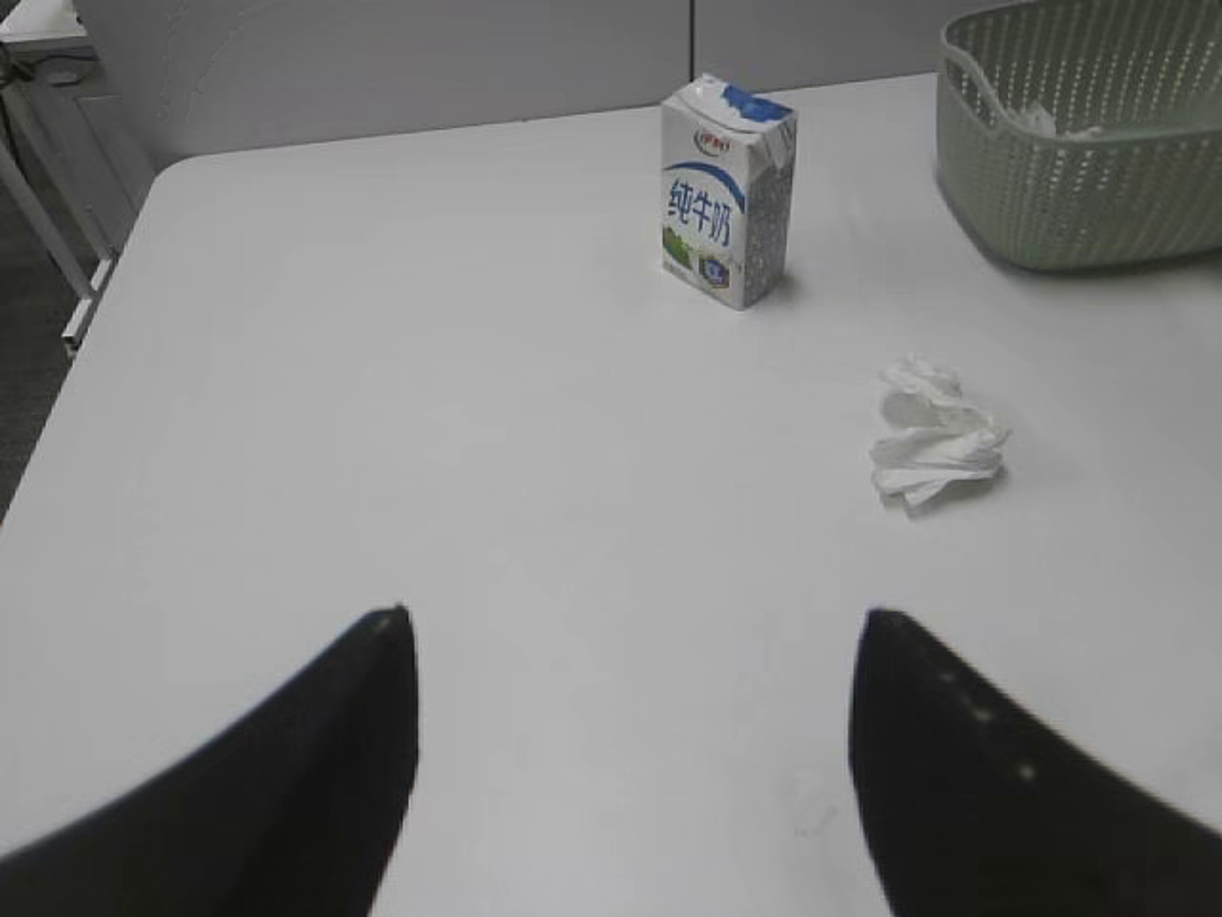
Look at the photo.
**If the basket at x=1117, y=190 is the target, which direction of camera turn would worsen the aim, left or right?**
left

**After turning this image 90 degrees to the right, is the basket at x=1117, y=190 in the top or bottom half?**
bottom

